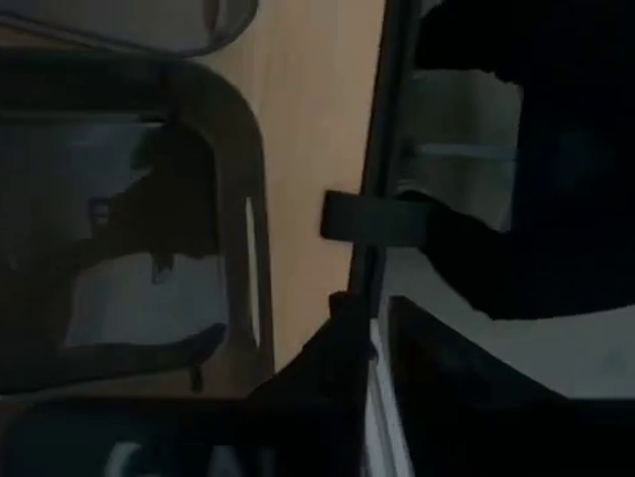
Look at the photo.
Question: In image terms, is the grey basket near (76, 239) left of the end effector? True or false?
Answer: True.

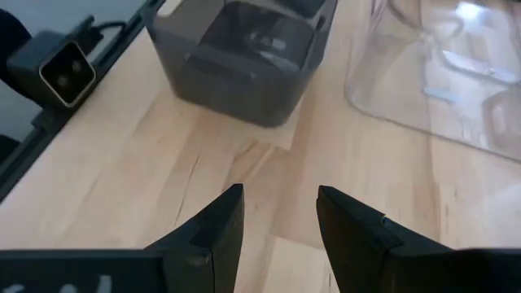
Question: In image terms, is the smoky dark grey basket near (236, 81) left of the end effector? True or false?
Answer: True.

